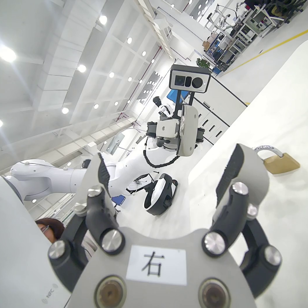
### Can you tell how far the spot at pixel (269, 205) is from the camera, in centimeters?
20 cm, roughly.

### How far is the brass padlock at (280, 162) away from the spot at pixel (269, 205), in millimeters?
Approximately 68 mm.

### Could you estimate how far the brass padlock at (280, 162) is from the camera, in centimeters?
Its depth is about 20 cm.

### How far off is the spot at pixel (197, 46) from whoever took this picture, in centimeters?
That's 393 cm.

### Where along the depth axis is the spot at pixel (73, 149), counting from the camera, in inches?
It's 186 in away.

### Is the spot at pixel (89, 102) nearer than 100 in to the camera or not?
no

